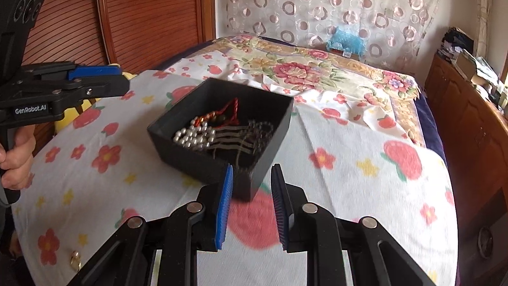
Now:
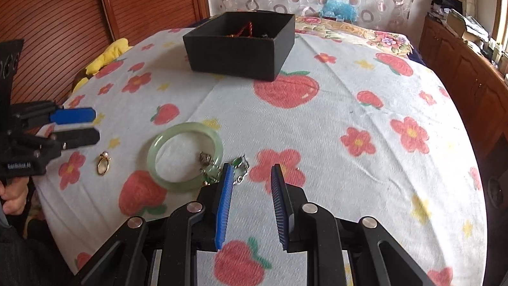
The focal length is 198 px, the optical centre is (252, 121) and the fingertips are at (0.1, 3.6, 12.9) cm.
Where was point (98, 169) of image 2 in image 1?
[71, 265]
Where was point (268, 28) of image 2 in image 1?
[257, 109]
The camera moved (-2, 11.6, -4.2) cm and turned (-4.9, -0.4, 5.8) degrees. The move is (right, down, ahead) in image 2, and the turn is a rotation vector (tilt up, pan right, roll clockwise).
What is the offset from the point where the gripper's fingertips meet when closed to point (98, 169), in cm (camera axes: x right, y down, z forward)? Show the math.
Match in image 1: (71, 265)
Lens distortion: too large to triangulate
Depth ≈ 15.9 cm
Right of the camera ≈ -16.4 cm
Down from the camera ≈ 5.1 cm
From the fingertips = (right, down, depth) - fingertips = (-16.4, 5.1, 15.9) - (0.1, 3.6, 12.9) = (-16.5, 1.5, 3.0) cm
Is that point where the fingertips would close? no
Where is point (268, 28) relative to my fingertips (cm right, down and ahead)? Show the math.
Match in image 1: (257, 109)
Lens distortion: too large to triangulate
Depth ≈ 30.6 cm
Right of the camera ≈ 2.7 cm
Down from the camera ≈ -15.6 cm
From the fingertips = (right, down, depth) - fingertips = (2.7, -15.6, 30.6) - (0.1, 3.6, 12.9) = (2.6, -19.2, 17.7) cm
Is that point where the fingertips would close? no
